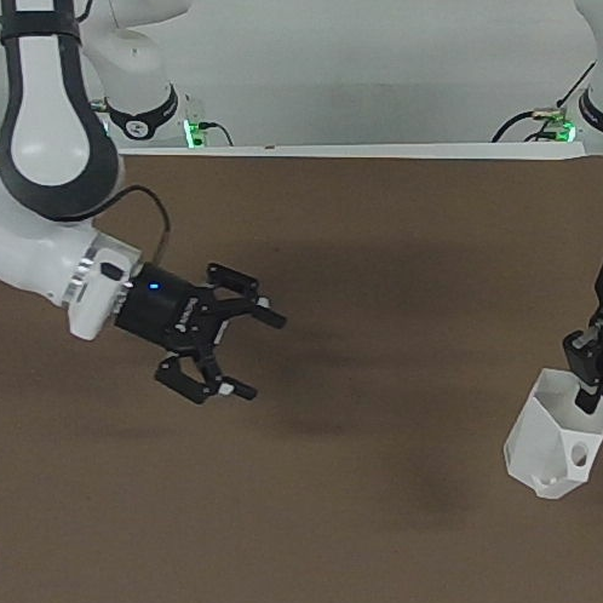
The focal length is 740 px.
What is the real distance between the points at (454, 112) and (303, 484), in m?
1.31
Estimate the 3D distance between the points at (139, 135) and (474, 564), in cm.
89.0
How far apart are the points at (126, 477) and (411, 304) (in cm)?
44.5
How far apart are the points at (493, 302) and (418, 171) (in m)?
0.29
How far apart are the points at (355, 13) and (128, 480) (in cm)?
122.3
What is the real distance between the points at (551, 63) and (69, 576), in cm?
156.8
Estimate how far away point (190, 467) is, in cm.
92.1
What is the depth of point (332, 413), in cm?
96.8
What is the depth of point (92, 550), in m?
0.86
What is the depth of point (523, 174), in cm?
123.0
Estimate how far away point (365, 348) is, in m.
1.03
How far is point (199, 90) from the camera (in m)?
1.87
